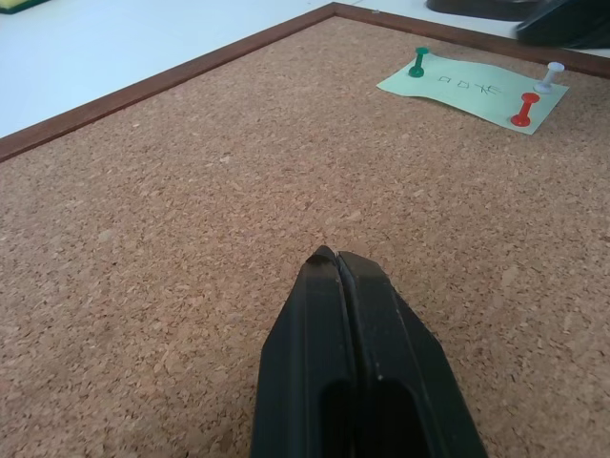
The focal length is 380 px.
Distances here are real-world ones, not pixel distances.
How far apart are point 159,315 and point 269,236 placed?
4.1cm

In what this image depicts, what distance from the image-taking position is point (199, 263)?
0.12 m

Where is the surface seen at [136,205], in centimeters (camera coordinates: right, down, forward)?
(-6.4, -0.9, 13.9)

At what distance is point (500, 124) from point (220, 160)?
120 mm

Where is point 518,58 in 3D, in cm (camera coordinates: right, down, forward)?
(11.6, -9.4, 20.2)

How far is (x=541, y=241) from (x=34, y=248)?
16.7 cm

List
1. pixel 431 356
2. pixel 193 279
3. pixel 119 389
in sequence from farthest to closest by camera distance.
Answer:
pixel 193 279 → pixel 119 389 → pixel 431 356

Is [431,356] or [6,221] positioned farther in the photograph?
[6,221]

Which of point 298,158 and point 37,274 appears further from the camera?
point 298,158

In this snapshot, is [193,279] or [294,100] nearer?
[193,279]

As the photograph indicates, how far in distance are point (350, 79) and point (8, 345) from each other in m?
0.18

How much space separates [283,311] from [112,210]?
3.69 inches

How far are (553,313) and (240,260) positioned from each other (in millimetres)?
89

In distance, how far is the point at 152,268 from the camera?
117 millimetres

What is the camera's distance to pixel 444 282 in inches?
4.17

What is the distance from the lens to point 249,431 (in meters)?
0.08

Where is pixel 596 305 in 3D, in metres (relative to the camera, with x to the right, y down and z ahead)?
(0.077, 0.020, 0.098)

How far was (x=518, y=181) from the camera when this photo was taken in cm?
13.3

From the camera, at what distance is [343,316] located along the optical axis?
0.07 m

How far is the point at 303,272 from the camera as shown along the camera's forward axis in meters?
0.09

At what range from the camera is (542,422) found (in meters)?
0.08

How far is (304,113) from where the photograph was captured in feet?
0.58

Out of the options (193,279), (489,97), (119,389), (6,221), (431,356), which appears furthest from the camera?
(489,97)
